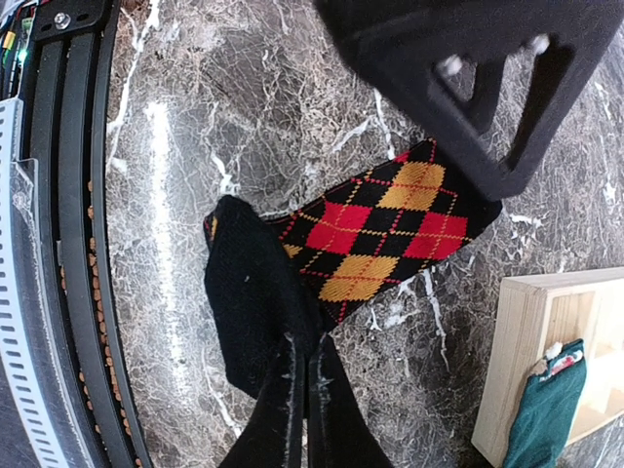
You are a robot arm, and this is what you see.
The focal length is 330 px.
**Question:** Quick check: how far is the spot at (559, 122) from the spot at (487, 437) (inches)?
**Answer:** 10.5 inches or so.

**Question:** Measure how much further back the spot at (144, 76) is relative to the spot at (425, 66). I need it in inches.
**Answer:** 5.3 inches more distance.

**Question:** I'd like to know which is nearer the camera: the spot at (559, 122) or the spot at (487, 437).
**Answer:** The spot at (559, 122) is closer.

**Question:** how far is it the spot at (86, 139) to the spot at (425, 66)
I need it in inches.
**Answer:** ~8.8 inches

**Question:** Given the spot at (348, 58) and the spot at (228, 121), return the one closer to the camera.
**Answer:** The spot at (348, 58), I think.

